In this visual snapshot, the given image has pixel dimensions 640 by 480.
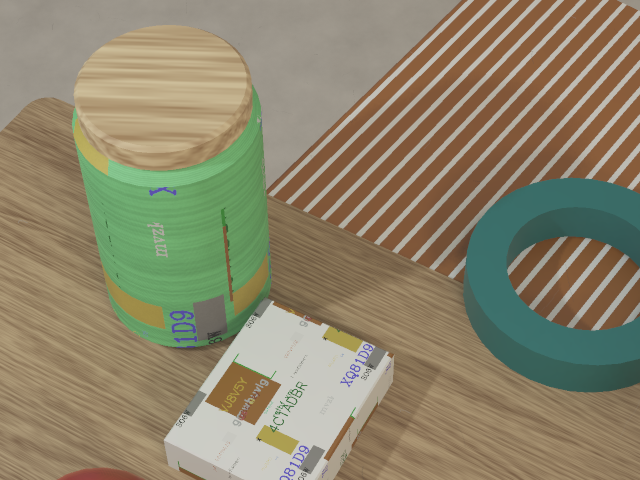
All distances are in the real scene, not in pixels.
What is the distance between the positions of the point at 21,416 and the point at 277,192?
0.185 metres

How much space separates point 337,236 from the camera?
74.2 cm

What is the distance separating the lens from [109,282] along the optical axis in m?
0.684

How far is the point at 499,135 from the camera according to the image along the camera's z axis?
2.587 ft

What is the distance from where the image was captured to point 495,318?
26.75 inches

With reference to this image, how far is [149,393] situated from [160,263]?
0.078m

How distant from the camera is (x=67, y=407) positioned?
679 mm

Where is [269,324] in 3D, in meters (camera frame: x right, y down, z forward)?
(-0.024, 0.040, 0.677)

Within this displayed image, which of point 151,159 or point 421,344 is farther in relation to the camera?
point 421,344

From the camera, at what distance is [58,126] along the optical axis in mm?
793

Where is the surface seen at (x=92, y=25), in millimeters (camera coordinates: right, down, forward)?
(-339, -320, 2112)

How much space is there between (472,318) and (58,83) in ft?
4.711

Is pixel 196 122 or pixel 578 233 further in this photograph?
pixel 578 233

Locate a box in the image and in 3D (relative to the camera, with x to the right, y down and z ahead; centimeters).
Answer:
[281,402], at (-1.8, 7.5, 65.0)

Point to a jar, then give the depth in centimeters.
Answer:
(175,182), 59.8 centimeters

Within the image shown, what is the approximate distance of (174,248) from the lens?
631mm

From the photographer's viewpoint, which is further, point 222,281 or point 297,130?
point 297,130

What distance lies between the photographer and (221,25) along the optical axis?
210.9cm

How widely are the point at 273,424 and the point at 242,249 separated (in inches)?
3.20
